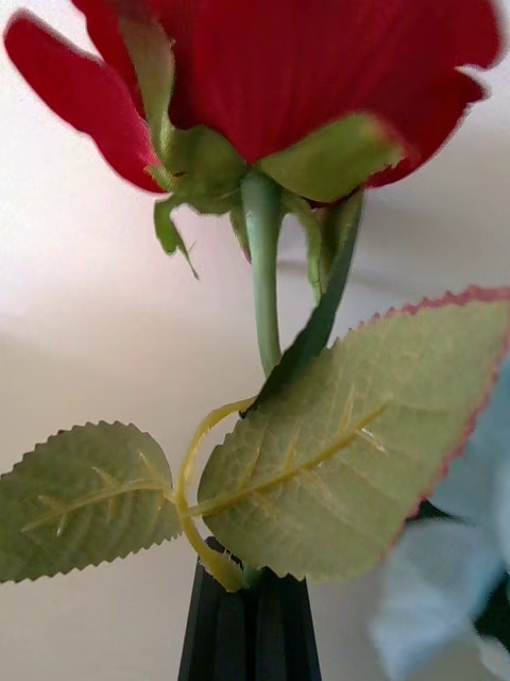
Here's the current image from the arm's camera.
please estimate depth for pixel (462, 199)
Measure in m. A rough figure will do. Reply in plain English.
Looks like 0.13 metres.
When you look at this picture and think about how far things are from the camera, which would you say is nearer, pixel (132, 217) or pixel (180, 623)? Reply in plain English.
That would be pixel (180, 623).
Pixel (236, 343) from pixel (180, 623), distance? Measure in m. A rough figure will do. Reply in plain English.
Just about 0.08 metres.
From the camera, how far is pixel (52, 352)? Measure in m. A rough figure will do. Reply in plain English.
Roughly 0.14 metres from the viewpoint.
How far off is pixel (154, 600) from whoever took this picture? Measure in m. A rough figure will do. Reply in plain English.
Close to 0.12 metres.
From the camera, how far is pixel (463, 213)? Measure in m. A rough figure will do. Reply in plain English.
Looks like 0.13 metres.
Estimate how far from the lens pixel (236, 343) is. Measure in m. A rough figure will do. Reply in plain English.
It's roughly 0.13 metres from the lens.
